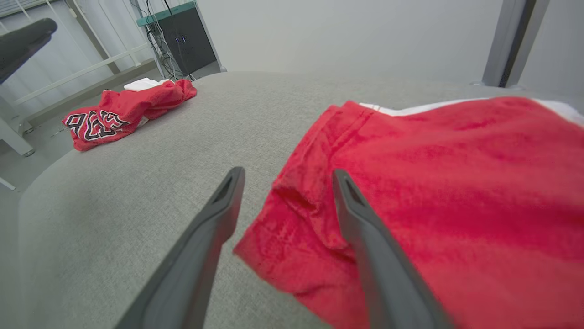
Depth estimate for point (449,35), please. 45.3 cm
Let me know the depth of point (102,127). 34.9 cm
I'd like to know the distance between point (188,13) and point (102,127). 198.5 cm
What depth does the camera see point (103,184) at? 26.5 cm
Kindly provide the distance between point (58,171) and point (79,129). 7.2 cm
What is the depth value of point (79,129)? 34.4 cm
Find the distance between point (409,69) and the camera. 54.1 cm
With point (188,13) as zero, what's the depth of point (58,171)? -150.7 cm
